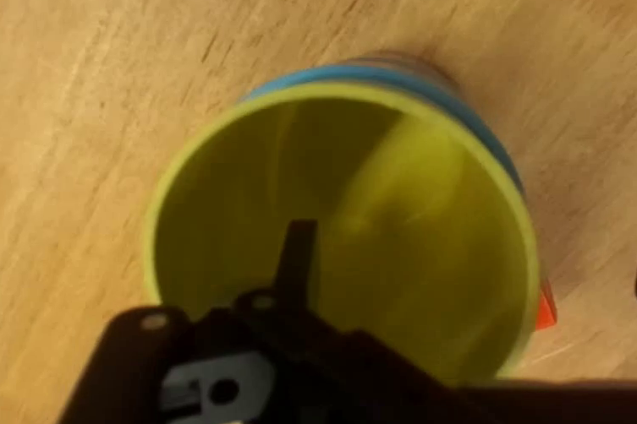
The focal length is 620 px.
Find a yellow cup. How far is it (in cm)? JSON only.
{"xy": [343, 154], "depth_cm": 21.2}
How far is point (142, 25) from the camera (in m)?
0.217
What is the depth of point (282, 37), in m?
0.212
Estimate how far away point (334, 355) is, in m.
0.093
